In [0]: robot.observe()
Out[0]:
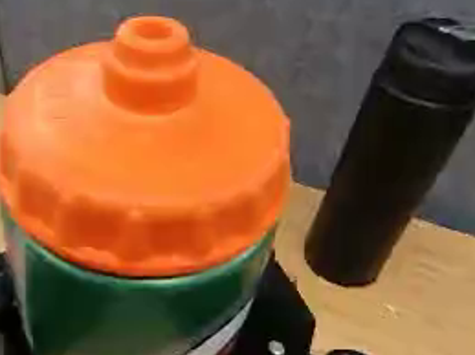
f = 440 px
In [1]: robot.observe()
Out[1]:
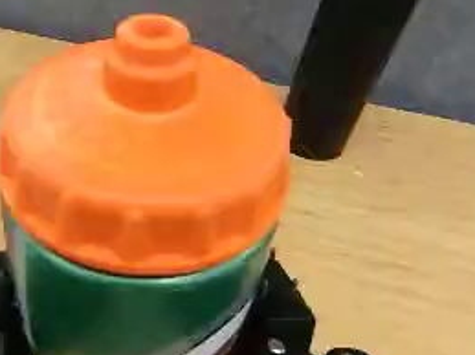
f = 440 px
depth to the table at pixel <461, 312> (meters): 0.391
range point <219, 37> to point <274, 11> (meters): 0.077
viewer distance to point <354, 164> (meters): 0.505
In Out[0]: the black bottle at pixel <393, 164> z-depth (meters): 0.384
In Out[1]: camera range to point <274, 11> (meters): 0.569
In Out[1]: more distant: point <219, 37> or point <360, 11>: point <219, 37>
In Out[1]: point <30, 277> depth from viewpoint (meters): 0.086
